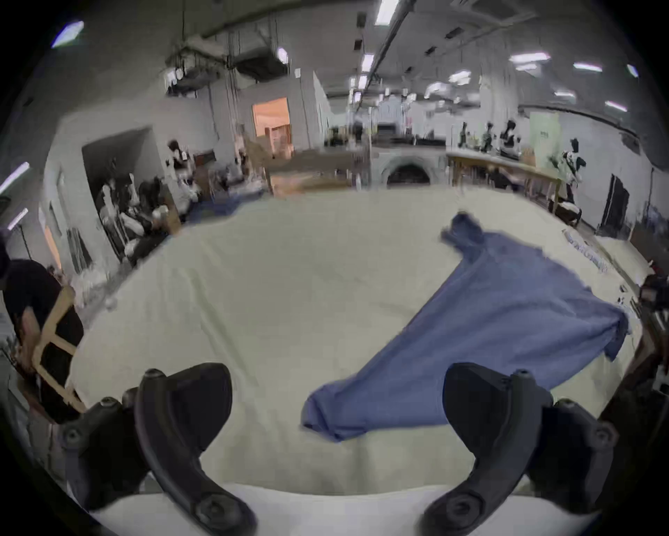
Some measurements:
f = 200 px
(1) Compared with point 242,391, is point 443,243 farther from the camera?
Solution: Yes.
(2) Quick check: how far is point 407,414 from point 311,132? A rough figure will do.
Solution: About 647 cm.
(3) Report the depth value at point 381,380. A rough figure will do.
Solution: About 21 cm.
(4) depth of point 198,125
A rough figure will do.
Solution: About 359 cm.
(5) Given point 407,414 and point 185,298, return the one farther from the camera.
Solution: Point 185,298.
